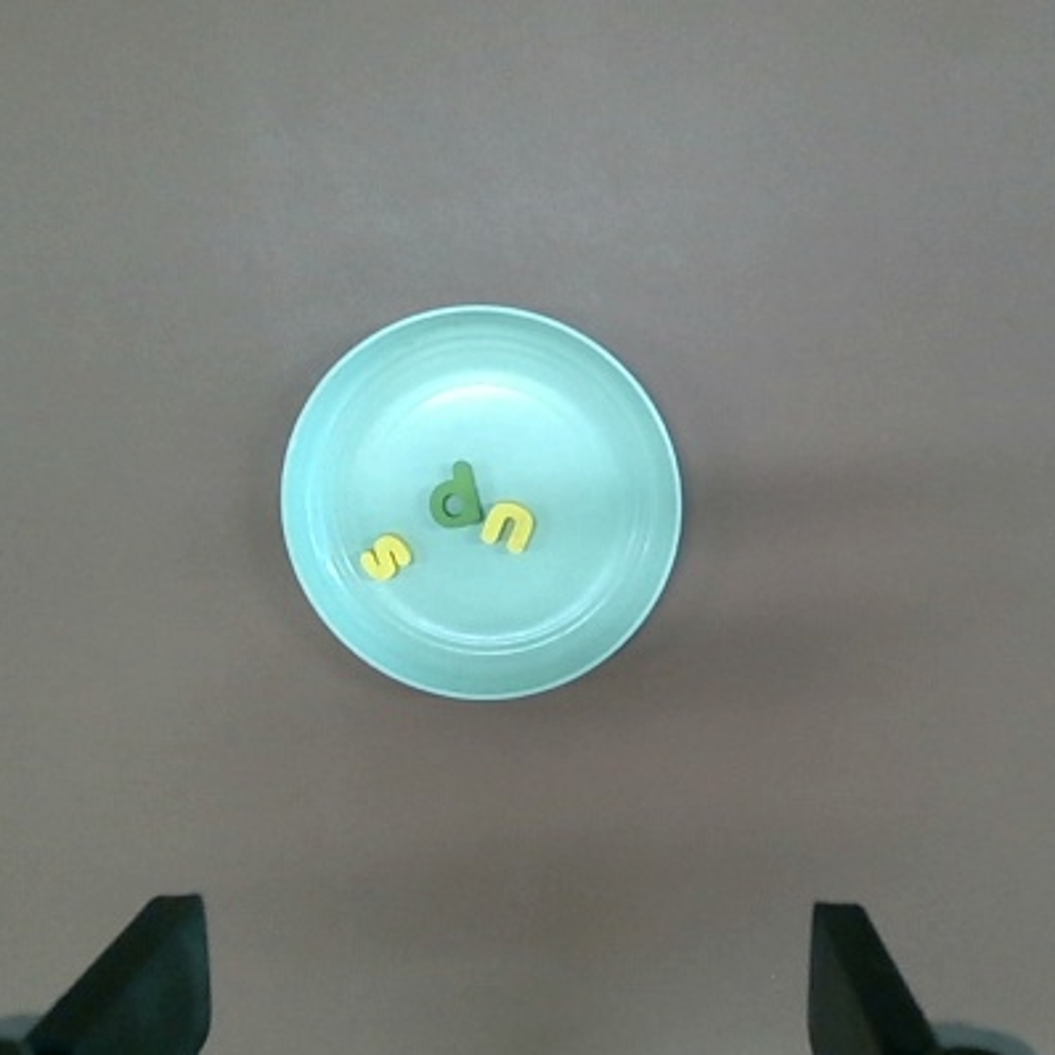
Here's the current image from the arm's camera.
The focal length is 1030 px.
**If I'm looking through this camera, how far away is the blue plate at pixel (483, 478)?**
~20.8 in

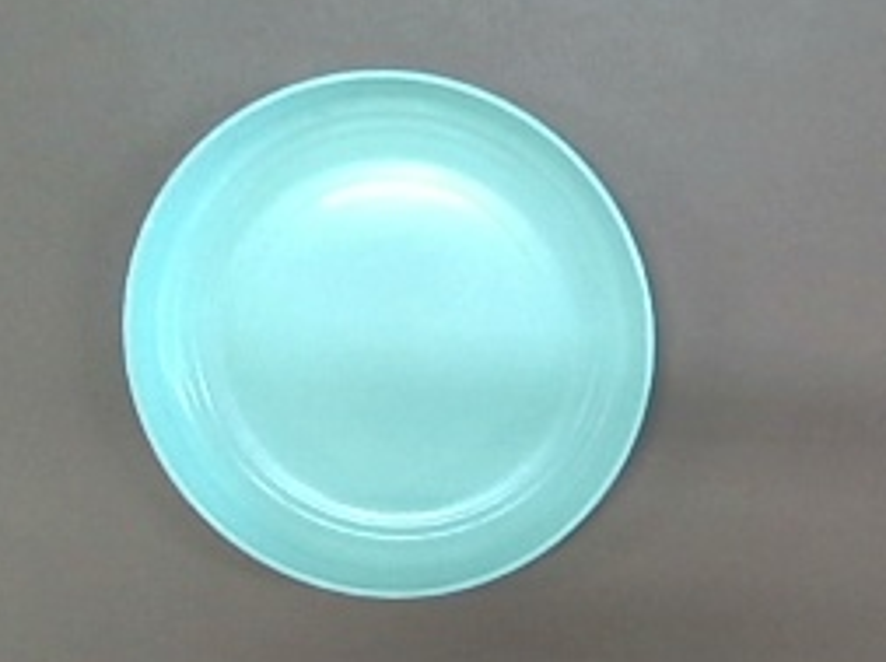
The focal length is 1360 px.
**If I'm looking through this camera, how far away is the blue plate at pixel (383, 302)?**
~20.7 in

